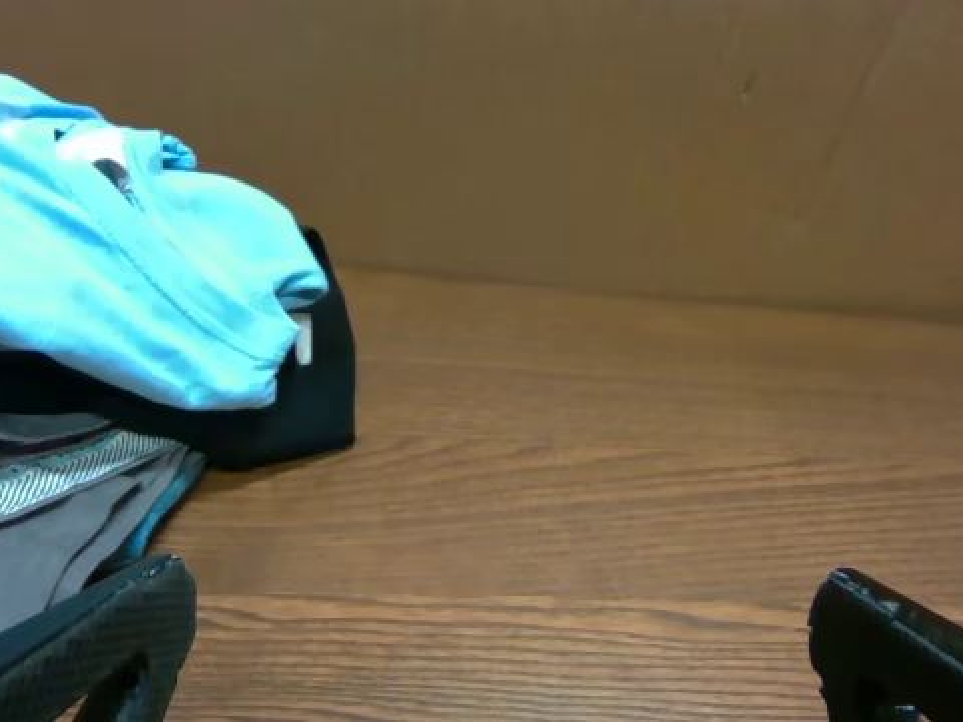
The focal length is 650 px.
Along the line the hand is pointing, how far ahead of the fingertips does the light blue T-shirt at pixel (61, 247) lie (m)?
0.186 m from the fingertips.
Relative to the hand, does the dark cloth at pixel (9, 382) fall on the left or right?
Looks like left.
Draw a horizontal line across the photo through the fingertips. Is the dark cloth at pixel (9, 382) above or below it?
In the photo, the dark cloth at pixel (9, 382) is above the fingertips.
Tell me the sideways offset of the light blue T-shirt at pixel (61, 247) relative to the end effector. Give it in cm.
I'd say 18.2 cm to the left.
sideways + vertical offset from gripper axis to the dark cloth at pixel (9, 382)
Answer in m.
Shift 0.207 m to the left and 0.053 m down.
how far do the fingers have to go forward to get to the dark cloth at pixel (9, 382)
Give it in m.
0.166 m from the fingertips.
